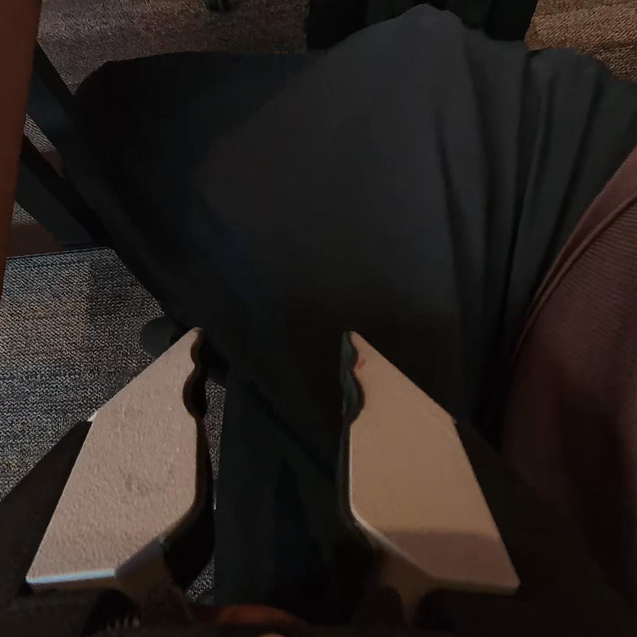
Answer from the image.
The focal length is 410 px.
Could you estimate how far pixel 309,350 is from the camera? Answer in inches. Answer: 6.9 inches.
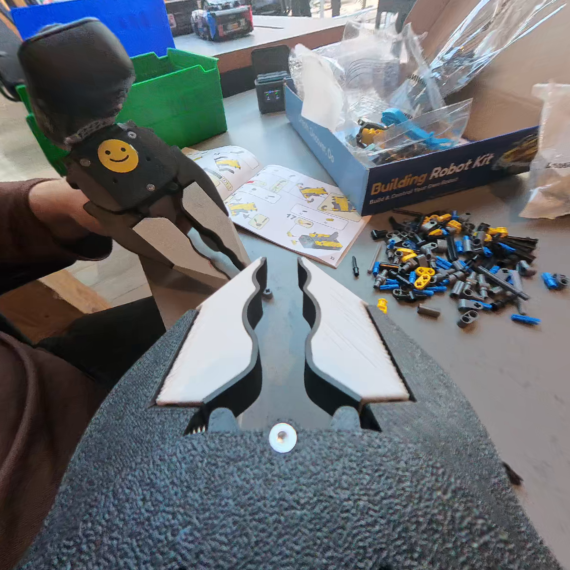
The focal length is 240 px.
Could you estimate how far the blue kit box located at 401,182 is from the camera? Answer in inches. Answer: 9.9 inches.
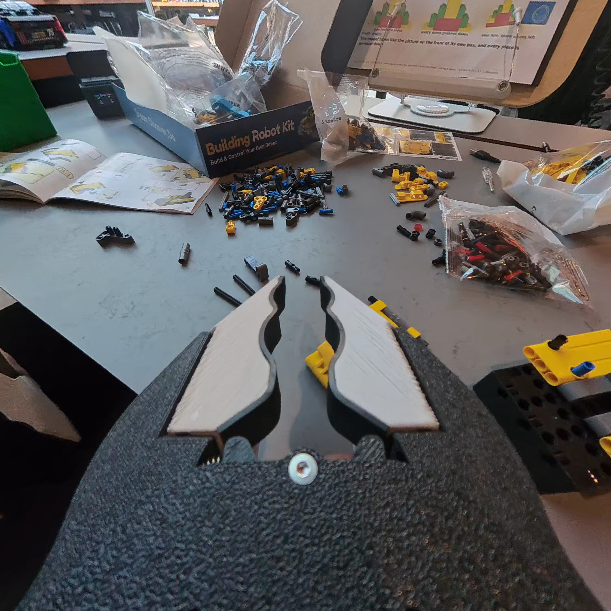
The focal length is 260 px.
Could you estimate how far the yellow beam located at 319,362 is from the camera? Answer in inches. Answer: 6.5 inches.
